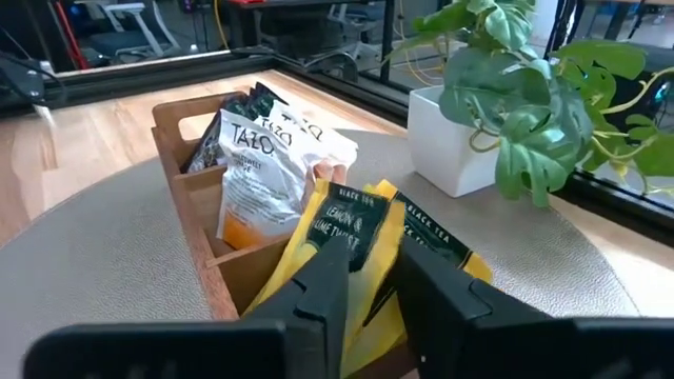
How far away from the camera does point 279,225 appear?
0.168m

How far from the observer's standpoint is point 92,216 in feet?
0.802

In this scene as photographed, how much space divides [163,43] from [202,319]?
3024 millimetres

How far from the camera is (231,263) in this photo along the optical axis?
14.2 centimetres

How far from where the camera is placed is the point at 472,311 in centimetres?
6.3

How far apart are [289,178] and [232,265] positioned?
0.150 feet

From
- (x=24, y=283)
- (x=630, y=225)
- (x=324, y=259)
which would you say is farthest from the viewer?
(x=630, y=225)

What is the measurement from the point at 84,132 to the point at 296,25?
104.03 inches

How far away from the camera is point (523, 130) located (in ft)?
0.550

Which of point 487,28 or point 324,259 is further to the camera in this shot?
point 487,28

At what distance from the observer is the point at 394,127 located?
0.376 m

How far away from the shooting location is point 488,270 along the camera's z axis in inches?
4.31

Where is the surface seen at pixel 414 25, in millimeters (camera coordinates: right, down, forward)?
(49, -111, 231)

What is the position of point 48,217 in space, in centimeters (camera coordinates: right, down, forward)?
(-21.0, 1.9, 24.3)

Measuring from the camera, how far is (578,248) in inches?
8.51

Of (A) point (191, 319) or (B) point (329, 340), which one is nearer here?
(B) point (329, 340)

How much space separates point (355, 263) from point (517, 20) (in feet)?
0.582
